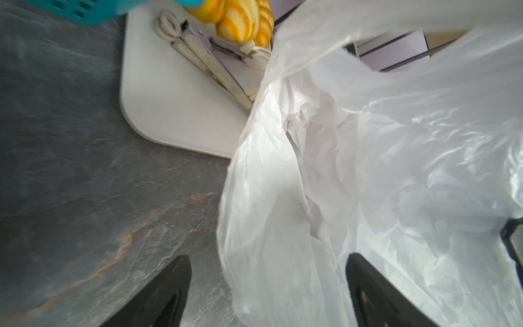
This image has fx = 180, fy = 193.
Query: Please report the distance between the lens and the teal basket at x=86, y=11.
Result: Somewhere near 0.134 meters.
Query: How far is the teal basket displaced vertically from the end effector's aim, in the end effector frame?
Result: Target offset 0.119 meters up.
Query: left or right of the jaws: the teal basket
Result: Should be left.
